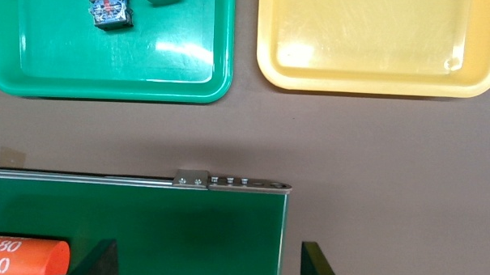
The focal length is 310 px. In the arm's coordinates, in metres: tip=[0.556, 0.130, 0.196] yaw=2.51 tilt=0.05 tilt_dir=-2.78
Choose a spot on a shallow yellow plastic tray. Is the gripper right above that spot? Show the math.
Shallow yellow plastic tray: at (366, 16)
Spot straight below the gripper: (216, 188)
Offset right in the picture ~ 0.170 m
Offset up in the picture ~ 0.176 m
Picture right, in the arm's axes = (cos(yaw), sin(yaw)) = (cos(2.51), sin(2.51)) = (-0.807, 0.590)
Picture up, in the arm's axes = (-sin(yaw), cos(yaw)) = (-0.590, -0.807)
Move = offset right * picture right + offset up * picture up = 0.170 * (-0.807, 0.590) + 0.176 * (-0.590, -0.807) = (-0.241, -0.042) m
Target = tip + move = (0.556, 0.130) + (-0.241, -0.042) = (0.315, 0.088) m
Distance to move = sqrt((-0.241)**2 + (-0.042)**2) = 0.245 m
Lined up (within 0.02 m)? 0.245 >= 0.02, so no
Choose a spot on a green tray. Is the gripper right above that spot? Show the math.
Green tray: at (46, 49)
Spot straight below the gripper: (216, 188)
Offset right in the picture ~ -0.185 m
Offset up in the picture ~ 0.144 m
Picture right, in the arm's axes = (cos(yaw), sin(yaw)) = (cos(2.51), sin(2.51)) = (-0.807, 0.590)
Picture up, in the arm's axes = (-sin(yaw), cos(yaw)) = (-0.590, -0.807)
Move = offset right * picture right + offset up * picture up = -0.185 * (-0.807, 0.590) + 0.144 * (-0.590, -0.807) = (0.064, -0.225) m
Target = tip + move = (0.556, 0.130) + (0.064, -0.225) = (0.620, -0.095) m
Distance to move = sqrt(0.064**2 + (-0.225)**2) = 0.234 m
Lined up (within 0.02 m)? 0.234 >= 0.02, so no
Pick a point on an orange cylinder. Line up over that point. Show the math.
Orange cylinder: at (8, 264)
Spot straight below the gripper: (216, 188)
Offset right in the picture ~ -0.181 m
Offset up in the picture ~ -0.057 m
Picture right, in the arm's axes = (cos(yaw), sin(yaw)) = (cos(2.51), sin(2.51)) = (-0.807, 0.590)
Picture up, in the arm's axes = (-sin(yaw), cos(yaw)) = (-0.590, -0.807)
Move = offset right * picture right + offset up * picture up = -0.181 * (-0.807, 0.590) + (-0.057) * (-0.590, -0.807) = (0.180, -0.061) m
Target = tip + move = (0.556, 0.130) + (0.180, -0.061) = (0.736, 0.069) m
Distance to move = sqrt(0.180**2 + (-0.061)**2) = 0.190 m
Lined up before the move (within 0.02 m)? 0.190 >= 0.02, so no
